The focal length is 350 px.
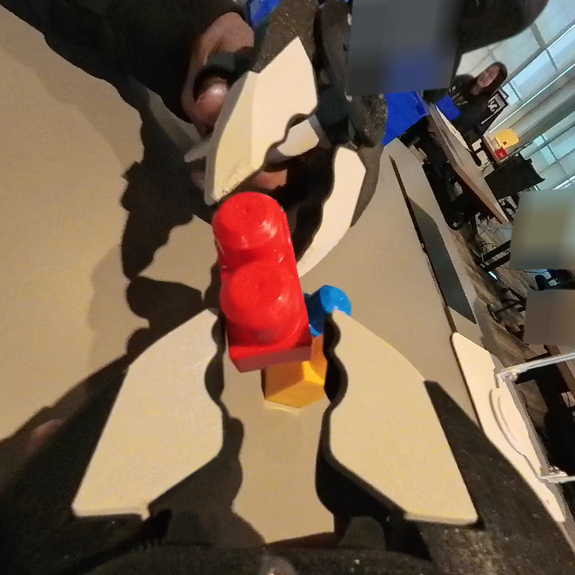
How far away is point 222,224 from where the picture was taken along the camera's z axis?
5.12 inches

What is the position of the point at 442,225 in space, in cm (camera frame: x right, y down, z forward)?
(32.5, -12.3, 77.3)

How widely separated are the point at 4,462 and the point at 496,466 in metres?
0.155

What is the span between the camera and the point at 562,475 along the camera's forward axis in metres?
0.396

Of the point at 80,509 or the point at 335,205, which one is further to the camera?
the point at 335,205

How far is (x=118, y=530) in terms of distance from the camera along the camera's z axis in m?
0.052

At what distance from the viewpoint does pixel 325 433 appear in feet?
0.236

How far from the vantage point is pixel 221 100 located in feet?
0.628

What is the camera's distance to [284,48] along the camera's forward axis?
16.8cm

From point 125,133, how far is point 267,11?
0.344m

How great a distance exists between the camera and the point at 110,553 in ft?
0.158

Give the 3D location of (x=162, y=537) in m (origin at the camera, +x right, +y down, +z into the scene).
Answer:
(-0.023, 0.047, 0.058)

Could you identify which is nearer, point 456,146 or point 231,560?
point 231,560

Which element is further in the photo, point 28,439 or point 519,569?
point 28,439

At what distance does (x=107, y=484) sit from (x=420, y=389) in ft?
0.239

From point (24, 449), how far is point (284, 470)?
0.419 feet

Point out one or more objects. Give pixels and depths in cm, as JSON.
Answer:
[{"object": "red block", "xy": [264, 297], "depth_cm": 11.3}]

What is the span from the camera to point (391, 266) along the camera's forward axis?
1.500ft
